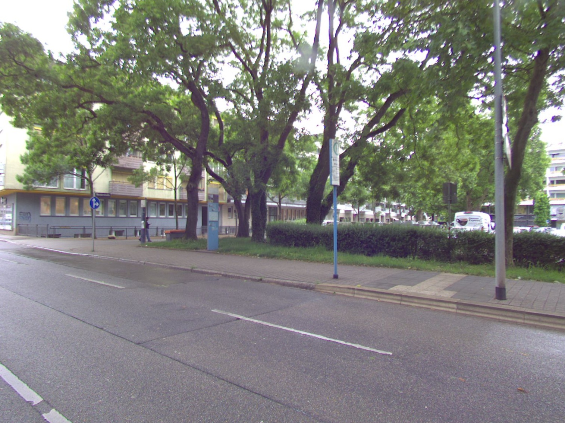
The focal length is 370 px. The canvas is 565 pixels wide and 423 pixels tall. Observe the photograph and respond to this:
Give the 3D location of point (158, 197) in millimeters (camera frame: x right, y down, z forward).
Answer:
(-14097, -1516, 41151)

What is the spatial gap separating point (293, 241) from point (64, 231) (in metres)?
26.8

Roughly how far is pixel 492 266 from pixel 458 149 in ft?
51.6

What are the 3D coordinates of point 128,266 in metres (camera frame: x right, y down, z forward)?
(-5.41, 1.89, 12.67)

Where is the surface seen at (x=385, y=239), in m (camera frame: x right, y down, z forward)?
(3.83, 1.03, 14.35)

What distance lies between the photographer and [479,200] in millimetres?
56141

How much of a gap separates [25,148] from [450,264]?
33.2 m

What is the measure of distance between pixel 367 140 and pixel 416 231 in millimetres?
7421

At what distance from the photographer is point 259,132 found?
20.8 metres

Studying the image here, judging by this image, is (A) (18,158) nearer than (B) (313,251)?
No

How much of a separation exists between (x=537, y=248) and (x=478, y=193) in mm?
48483

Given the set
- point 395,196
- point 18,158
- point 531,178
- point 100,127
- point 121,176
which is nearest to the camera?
point 395,196

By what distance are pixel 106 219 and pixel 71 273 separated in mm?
29348

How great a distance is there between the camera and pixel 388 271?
10.5 metres

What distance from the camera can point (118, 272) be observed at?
10902mm

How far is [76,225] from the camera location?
113 feet

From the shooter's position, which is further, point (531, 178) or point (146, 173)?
point (531, 178)

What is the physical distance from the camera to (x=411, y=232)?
14.0 meters

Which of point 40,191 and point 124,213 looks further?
point 124,213

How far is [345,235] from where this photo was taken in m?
15.3

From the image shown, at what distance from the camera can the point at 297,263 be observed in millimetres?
12680

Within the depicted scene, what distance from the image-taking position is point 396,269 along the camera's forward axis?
11036 millimetres

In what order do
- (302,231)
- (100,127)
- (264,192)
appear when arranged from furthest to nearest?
(100,127) → (264,192) → (302,231)
